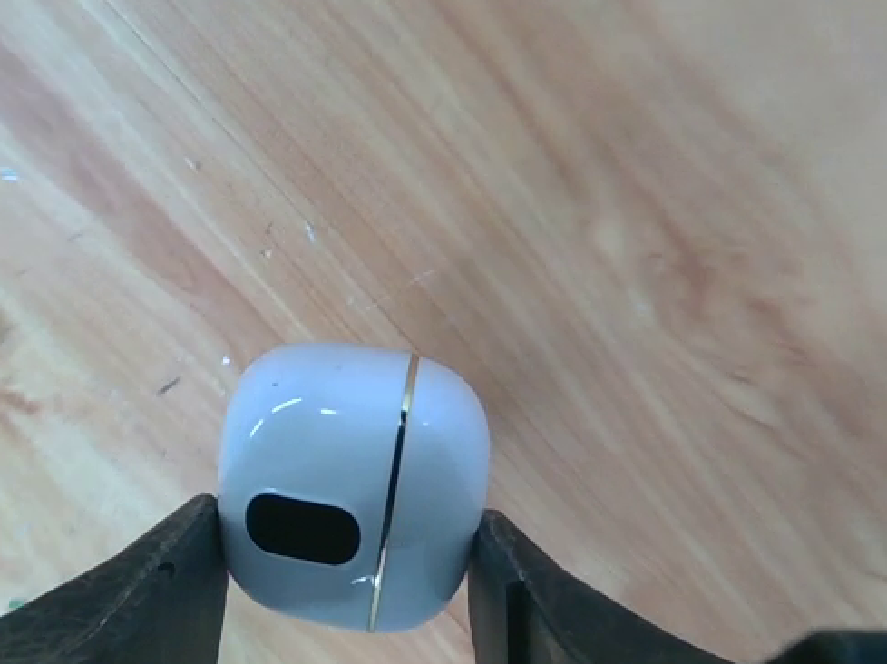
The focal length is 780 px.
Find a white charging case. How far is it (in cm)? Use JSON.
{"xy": [356, 421], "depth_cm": 11.7}
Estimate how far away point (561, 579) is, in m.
0.10
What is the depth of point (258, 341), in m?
0.21
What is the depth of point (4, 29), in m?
0.18
